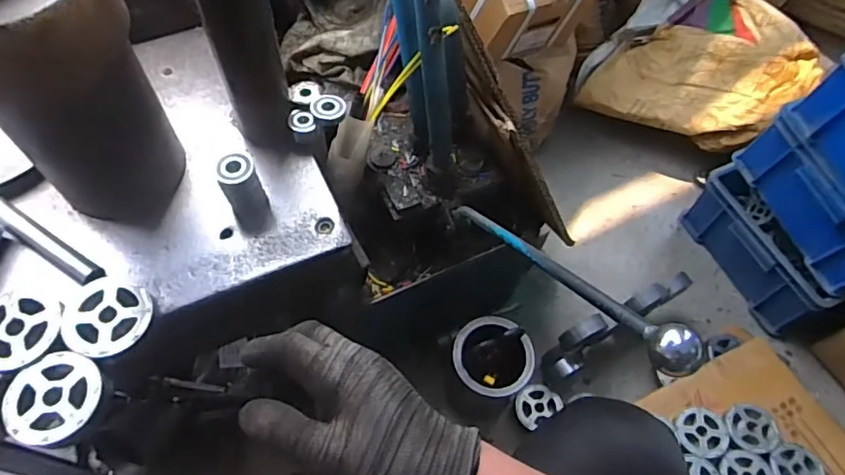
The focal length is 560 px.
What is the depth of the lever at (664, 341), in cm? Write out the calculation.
Opposite edges: (454, 211), (704, 348)
Real span: about 24.5 cm
Span in pixels = sqrt((704 - 454)^2 + (348 - 211)^2) = 285 px
Distance from the camera = focal length * real span / span in pixels = 560 * 24.5 / 285 = 48.1 cm
